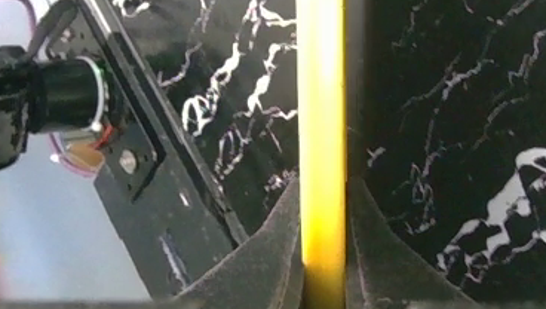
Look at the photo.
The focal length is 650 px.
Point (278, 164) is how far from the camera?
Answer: It's about 42.8 centimeters away.
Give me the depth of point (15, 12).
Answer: Estimated at 71.2 centimeters.
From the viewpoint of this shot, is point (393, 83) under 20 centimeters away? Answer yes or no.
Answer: no
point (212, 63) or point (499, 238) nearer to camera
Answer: Point (499, 238) is the nearer one.
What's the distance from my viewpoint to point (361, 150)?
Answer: I'd say 37.3 centimeters.
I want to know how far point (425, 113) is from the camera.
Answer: Estimated at 33.6 centimeters.
